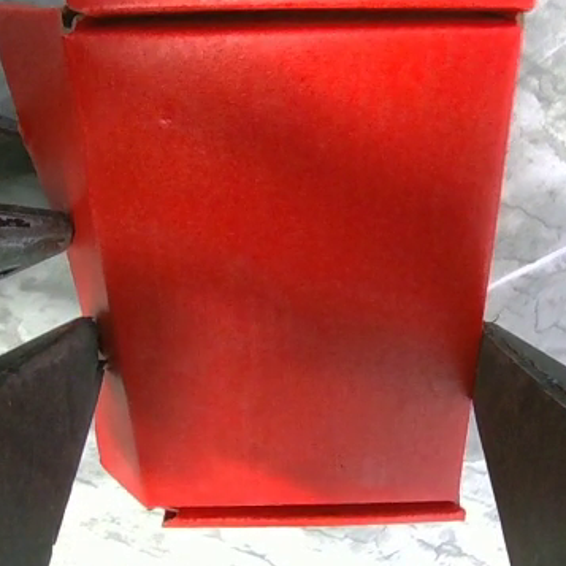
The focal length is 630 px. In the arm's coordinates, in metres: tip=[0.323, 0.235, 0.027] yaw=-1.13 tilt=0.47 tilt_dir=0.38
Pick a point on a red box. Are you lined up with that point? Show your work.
Red box: pixel (271, 154)
Where the gripper would land: (281, 335)
Offset right in the image ≈ 0.000 m
Offset up in the image ≈ 0.047 m
Image right, in the arm's axes = (cos(yaw), sin(yaw)) = (cos(-1.13), sin(-1.13)) = (0.427, -0.904)
Image up, in the arm's axes = (-sin(yaw), cos(yaw)) = (0.904, 0.427)
Move = offset right · image right + offset up · image up = 0.000 · (0.427, -0.904) + 0.047 · (0.904, 0.427) = (0.042, 0.020) m
Goal = tip + move = (0.323, 0.235) + (0.042, 0.020) = (0.365, 0.255) m
Length of the move = √(0.042² + 0.020²) = 0.047 m
Lined up (within 0.02 m)? 0.047 ≥ 0.02, so no
